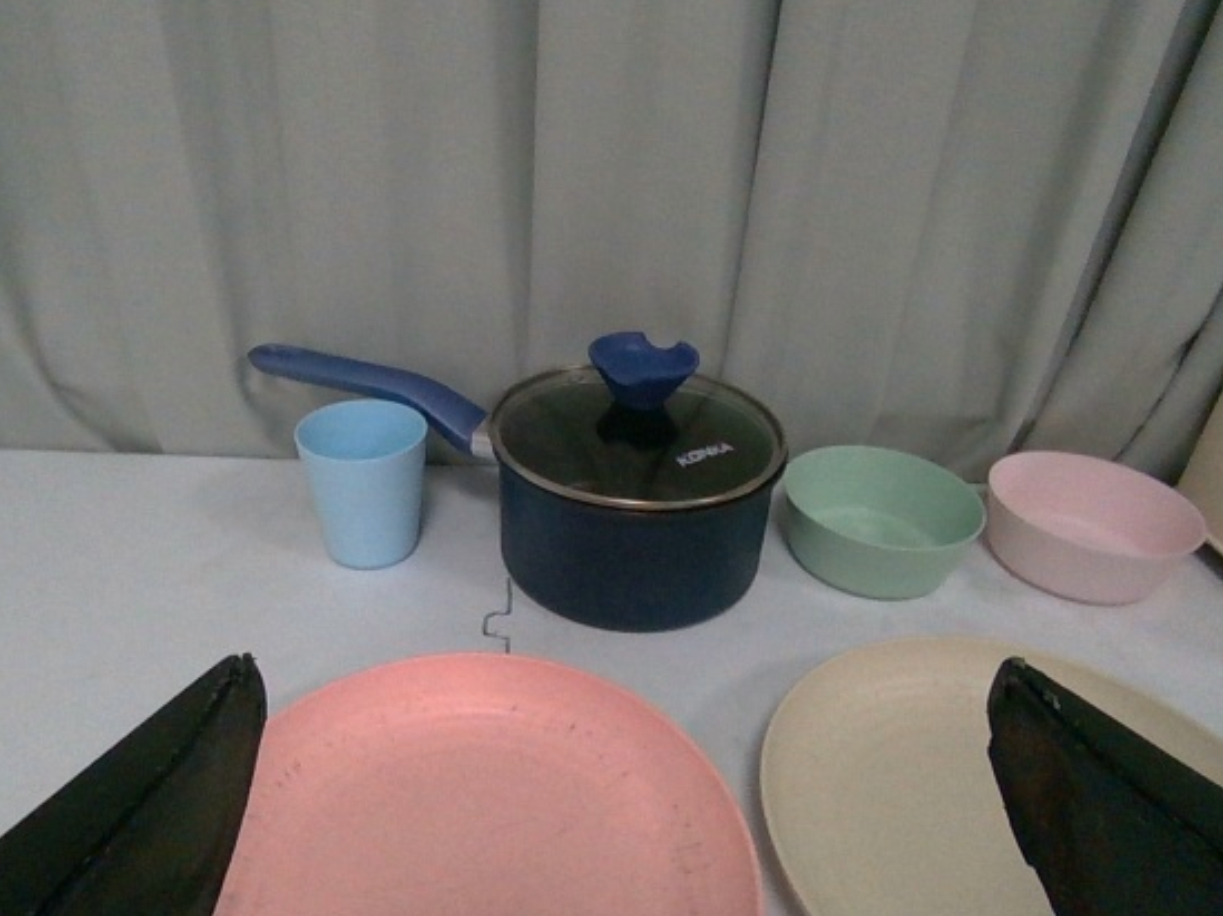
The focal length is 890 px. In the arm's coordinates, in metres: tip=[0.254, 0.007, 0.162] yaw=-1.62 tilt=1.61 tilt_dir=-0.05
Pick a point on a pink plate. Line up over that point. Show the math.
Pink plate: pixel (486, 843)
Spot straight below the gripper: below the picture
Offset right in the picture ≈ -0.016 m
Offset up in the picture ≈ 0.182 m
Picture right, in the arm's axes = (cos(yaw), sin(yaw)) = (cos(-1.62), sin(-1.62)) = (-0.049, -0.999)
Picture up, in the arm's axes = (-sin(yaw), cos(yaw)) = (0.999, -0.049)
Move = offset right × picture right + offset up × picture up = -0.016 × (-0.049, -0.999) + 0.182 × (0.999, -0.049) = (0.183, 0.007) m
New position = tip + move = (0.254, 0.007) + (0.183, 0.007) = (0.437, 0.014) m
Length of the move = √(0.183² + 0.007²) = 0.183 m
Lined up before the move (within 0.02 m)? 0.183 ≥ 0.02, so no
